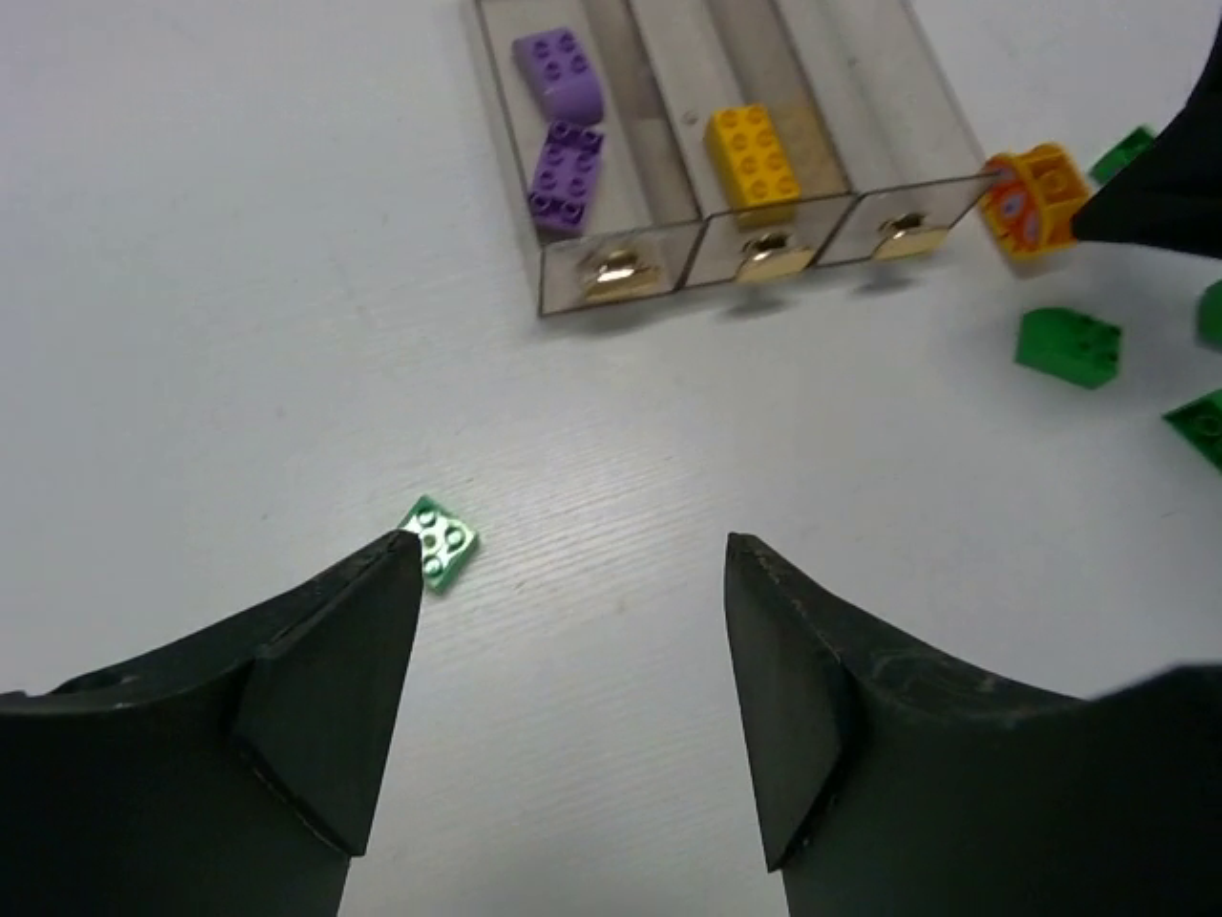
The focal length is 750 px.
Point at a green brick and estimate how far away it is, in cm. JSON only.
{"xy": [1198, 421], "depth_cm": 40.4}
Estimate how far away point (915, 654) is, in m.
0.087
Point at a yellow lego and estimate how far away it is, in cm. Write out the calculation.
Location: (749, 157)
Edge pixels: (719, 180), (783, 153)
Apparent size = √((783 − 719)² + (180 − 153)²) = 69 px
True size ≈ 3.7 cm
Depth = focal length × true size ÷ apparent size = 750 × 3.7 ÷ 69 = 40.2 cm
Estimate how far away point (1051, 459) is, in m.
0.402
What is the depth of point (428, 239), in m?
0.404
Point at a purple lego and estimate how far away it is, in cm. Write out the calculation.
Location: (554, 62)
Edge pixels: (534, 92), (590, 64)
Apparent size = √((590 − 534)² + (92 − 64)²) = 63 px
True size ≈ 3.5 cm
Depth = focal length × true size ÷ apparent size = 750 × 3.5 ÷ 63 = 41.7 cm
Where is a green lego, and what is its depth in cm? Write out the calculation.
Location: (1066, 344)
Edge pixels: (1059, 376), (1082, 313)
Apparent size = √((1082 − 1059)² + (376 − 313)²) = 67 px
True size ≈ 3.6 cm
Depth = focal length × true size ÷ apparent size = 750 × 3.6 ÷ 67 = 40.3 cm
